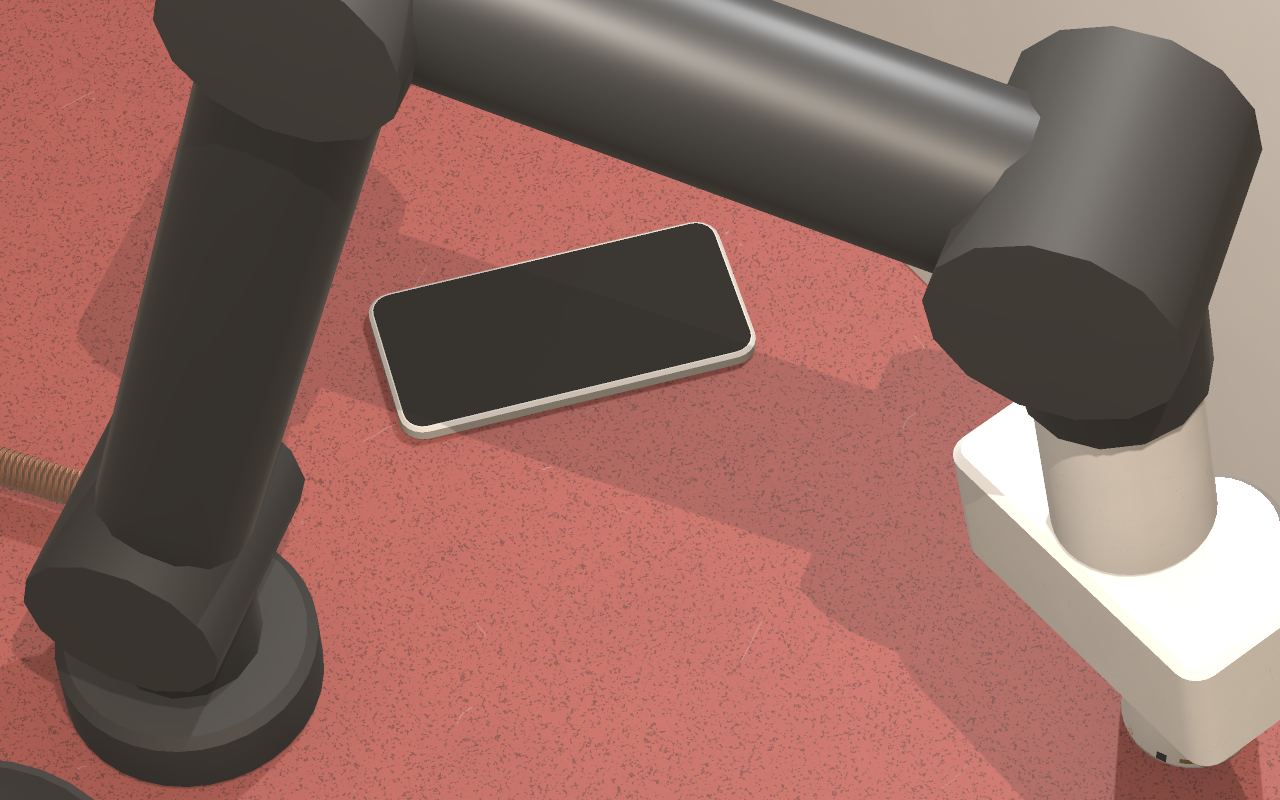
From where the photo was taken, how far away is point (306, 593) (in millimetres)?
1626

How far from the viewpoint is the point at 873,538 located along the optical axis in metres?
1.674

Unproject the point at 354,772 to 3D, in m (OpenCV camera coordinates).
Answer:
(-0.112, 0.146, 1.616)

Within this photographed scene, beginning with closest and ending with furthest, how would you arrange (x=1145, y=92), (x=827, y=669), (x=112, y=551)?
(x=1145, y=92) → (x=112, y=551) → (x=827, y=669)

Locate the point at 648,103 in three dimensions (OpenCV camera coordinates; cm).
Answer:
(0.2, -8.6, 119.8)

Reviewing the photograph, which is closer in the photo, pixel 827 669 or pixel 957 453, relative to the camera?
pixel 957 453

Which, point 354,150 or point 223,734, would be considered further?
point 223,734

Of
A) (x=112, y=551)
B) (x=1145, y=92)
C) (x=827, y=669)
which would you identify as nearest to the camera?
(x=1145, y=92)

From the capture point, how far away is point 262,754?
5.278ft

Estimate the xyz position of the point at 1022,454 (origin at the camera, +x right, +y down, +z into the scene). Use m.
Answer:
(0.125, 0.018, 1.346)

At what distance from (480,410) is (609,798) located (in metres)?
0.188

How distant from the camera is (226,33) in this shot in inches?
47.75

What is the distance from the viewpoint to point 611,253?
1751 millimetres

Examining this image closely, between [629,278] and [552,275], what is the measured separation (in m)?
0.033

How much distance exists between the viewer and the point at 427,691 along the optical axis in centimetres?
163.7

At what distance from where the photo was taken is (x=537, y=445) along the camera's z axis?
170.5 cm

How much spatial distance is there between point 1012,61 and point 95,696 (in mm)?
568

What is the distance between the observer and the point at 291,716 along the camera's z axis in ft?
5.275

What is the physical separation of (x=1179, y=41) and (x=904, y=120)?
2.016 feet

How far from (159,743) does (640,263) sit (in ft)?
1.018

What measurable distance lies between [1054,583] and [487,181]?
51.6cm

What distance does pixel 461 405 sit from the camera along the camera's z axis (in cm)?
170.7
